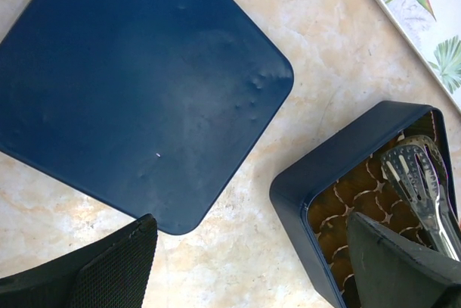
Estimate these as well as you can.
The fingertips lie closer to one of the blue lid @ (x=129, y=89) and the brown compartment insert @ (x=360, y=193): the blue lid.
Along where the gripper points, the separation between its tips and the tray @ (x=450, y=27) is 28.8 centimetres.
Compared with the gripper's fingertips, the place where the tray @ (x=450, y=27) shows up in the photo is higher.
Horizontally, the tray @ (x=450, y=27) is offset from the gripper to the right.
